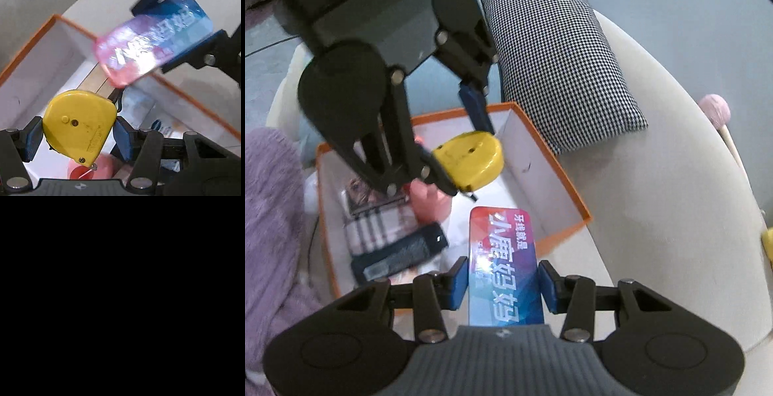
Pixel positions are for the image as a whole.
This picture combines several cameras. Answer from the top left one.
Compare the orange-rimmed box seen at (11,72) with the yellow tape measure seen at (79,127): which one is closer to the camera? The yellow tape measure.
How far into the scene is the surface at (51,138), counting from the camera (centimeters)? 13.4 centimeters.
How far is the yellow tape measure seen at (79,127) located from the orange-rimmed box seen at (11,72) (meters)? 0.182 meters.
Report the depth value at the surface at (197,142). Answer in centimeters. 9.5 centimeters.
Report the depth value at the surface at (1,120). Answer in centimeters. 30.0 centimeters.
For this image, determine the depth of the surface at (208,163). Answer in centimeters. 7.4 centimeters.
